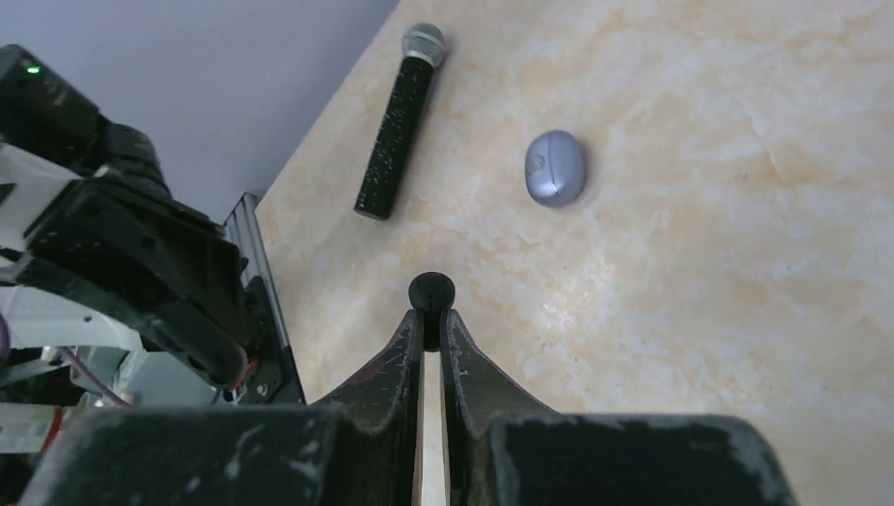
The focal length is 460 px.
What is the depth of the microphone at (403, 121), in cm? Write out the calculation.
True size ≈ 3.9 cm
Endpoints: (383, 115), (416, 126)
Size in pixels = sqrt((416 - 383)^2 + (126 - 115)^2) = 35 px
Distance = focal length * true size / size in pixels = 460 * 3.9 / 35 = 51.3 cm
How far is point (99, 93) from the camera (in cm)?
62.8
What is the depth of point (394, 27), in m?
0.643
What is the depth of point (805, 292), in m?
0.250
